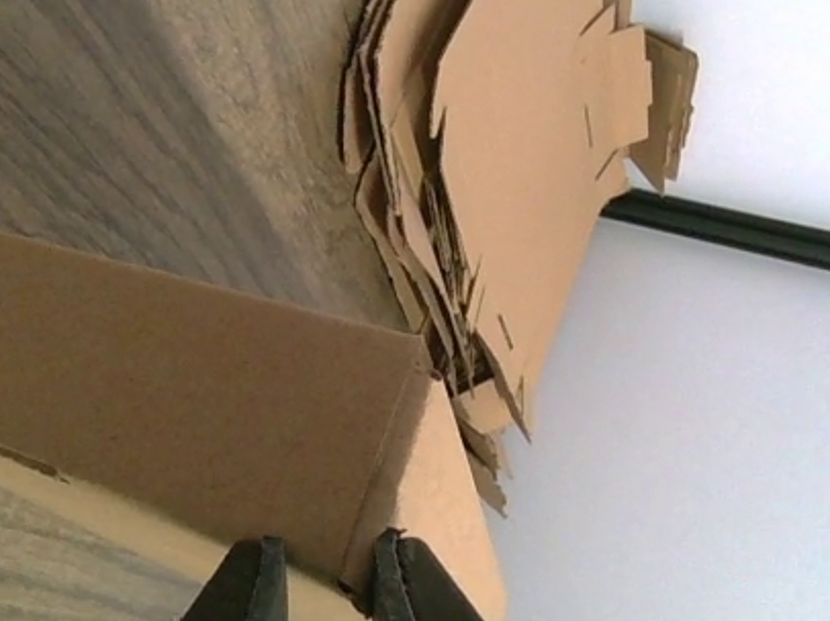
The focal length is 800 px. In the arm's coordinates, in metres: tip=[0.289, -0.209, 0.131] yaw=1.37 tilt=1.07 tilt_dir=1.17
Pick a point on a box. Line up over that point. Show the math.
Box: pixel (248, 417)
Spot straight below the gripper: (326, 584)
Offset right in the picture ~ 0.009 m (as if seen from straight overhead; perspective puts the point's pixel left of the landing spot)
Offset up in the picture ~ 0.013 m
Picture right, in the arm's axes = (cos(yaw), sin(yaw)) = (cos(1.37), sin(1.37)) = (0.199, 0.980)
Picture up, in the arm's axes = (-sin(yaw), cos(yaw)) = (-0.980, 0.199)
Move = offset right * picture right + offset up * picture up = 0.009 * (0.199, 0.980) + 0.013 * (-0.980, 0.199) = (-0.011, 0.011) m
New position = tip + move = (0.289, -0.209) + (-0.011, 0.011) = (0.278, -0.198) m
Distance to move = sqrt((-0.011)**2 + 0.011**2) = 0.016 m
Lined up before the move (within 0.02 m)? 0.016 < 0.02, so yes
